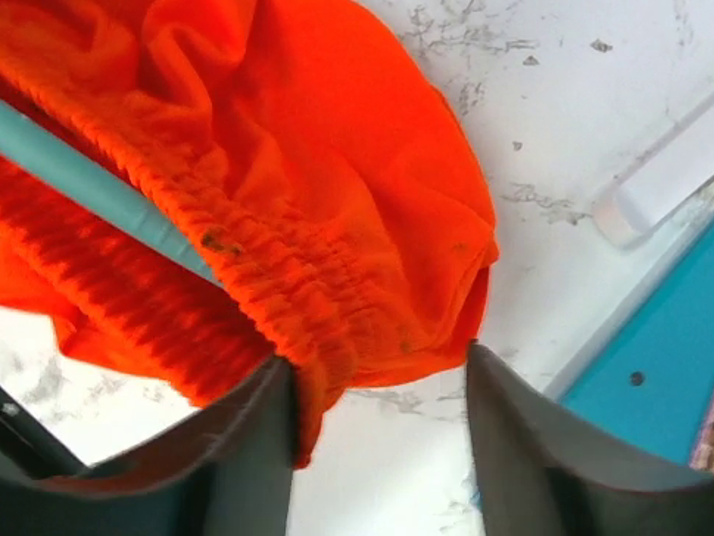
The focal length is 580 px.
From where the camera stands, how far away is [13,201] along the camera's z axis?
18.9 cm

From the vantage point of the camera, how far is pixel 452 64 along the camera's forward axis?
32.3cm

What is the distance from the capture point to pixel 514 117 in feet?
1.057

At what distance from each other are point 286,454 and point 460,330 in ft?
0.470

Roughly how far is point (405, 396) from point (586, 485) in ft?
0.907

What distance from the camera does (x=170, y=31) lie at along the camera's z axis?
253 mm

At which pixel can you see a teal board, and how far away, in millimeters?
[689, 339], 300 millimeters

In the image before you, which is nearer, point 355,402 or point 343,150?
point 343,150

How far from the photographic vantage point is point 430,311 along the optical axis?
0.241m

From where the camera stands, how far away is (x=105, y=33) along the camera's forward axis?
0.245m

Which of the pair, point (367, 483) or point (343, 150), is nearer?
point (343, 150)

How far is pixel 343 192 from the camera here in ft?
0.845

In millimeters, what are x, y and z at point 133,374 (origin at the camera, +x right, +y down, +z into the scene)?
(-130, 62, 341)

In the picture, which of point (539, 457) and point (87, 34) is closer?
point (539, 457)

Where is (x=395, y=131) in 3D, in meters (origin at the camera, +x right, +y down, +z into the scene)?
(0.019, -0.066, 0.279)

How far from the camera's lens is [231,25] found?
26.1 centimetres

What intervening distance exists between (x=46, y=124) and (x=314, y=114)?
12.1 centimetres
